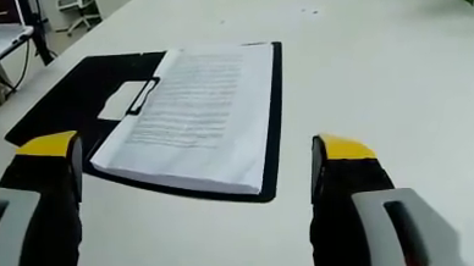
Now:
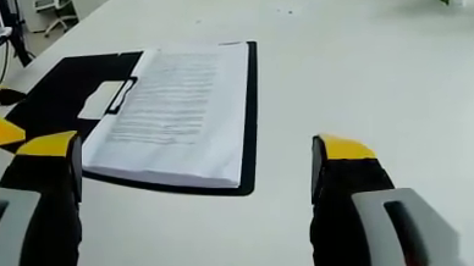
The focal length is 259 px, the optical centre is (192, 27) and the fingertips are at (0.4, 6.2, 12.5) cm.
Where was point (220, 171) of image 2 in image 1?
[242, 176]
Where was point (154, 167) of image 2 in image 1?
[174, 171]
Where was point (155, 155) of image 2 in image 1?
[176, 159]
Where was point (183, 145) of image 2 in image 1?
[205, 149]
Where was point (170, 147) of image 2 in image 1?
[191, 150]
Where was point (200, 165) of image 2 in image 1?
[222, 170]
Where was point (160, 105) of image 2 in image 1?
[182, 107]
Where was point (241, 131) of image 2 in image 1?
[264, 135]
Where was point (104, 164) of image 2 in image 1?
[123, 166]
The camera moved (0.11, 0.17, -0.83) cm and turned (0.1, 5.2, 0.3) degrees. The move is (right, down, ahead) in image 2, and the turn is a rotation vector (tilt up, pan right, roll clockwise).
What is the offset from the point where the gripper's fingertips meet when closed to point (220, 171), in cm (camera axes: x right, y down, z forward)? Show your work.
Match in image 1: (242, 176)
Lens distortion: too large to triangulate
Depth ≈ 24.3 cm
Right of the camera ≈ 3.0 cm
Down from the camera ≈ 15.2 cm
Offset = (right, down, depth) - fingertips = (3.0, 15.2, 24.3) - (0.4, 6.2, 12.5) = (2.6, 9.0, 11.8) cm
Between the fingers? no
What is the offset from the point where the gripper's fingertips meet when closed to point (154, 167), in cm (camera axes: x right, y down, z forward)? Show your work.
Match in image 1: (174, 171)
Lens distortion: too large to triangulate
Depth ≈ 26.3 cm
Right of the camera ≈ -4.3 cm
Down from the camera ≈ 16.0 cm
Offset = (right, down, depth) - fingertips = (-4.3, 16.0, 26.3) - (0.4, 6.2, 12.5) = (-4.7, 9.8, 13.8) cm
Between the fingers? no
